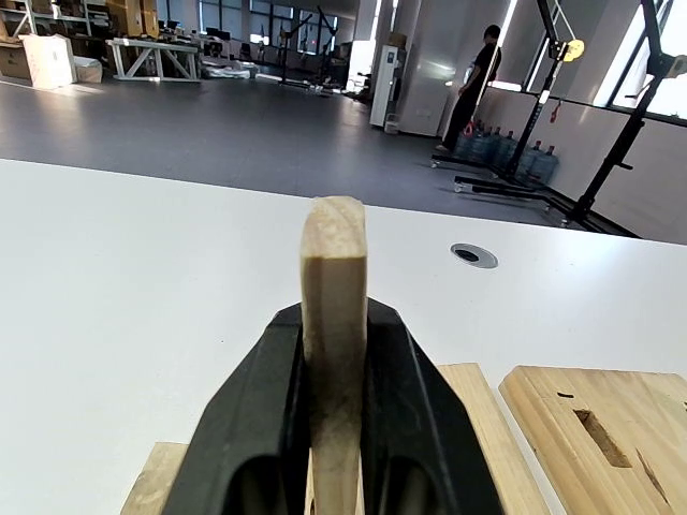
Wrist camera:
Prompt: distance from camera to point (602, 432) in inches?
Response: 7.4 in.

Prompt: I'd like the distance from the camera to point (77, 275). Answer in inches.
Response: 10.4 in.

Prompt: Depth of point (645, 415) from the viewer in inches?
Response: 7.7 in.

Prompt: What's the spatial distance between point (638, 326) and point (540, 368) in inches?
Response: 8.2 in.

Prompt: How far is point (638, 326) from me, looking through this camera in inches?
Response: 13.2 in.

